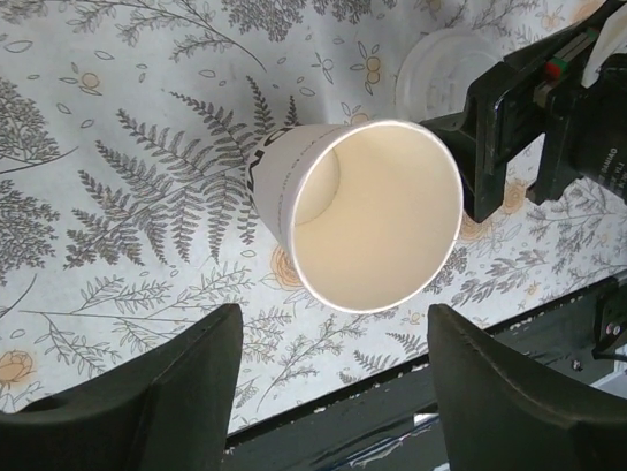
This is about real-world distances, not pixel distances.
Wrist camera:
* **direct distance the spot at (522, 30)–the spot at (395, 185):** 18.6 cm
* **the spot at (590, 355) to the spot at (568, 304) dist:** 8.6 cm
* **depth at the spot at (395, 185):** 26.2 cm
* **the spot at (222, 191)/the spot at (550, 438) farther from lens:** the spot at (222, 191)
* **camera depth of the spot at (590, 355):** 50.3 cm
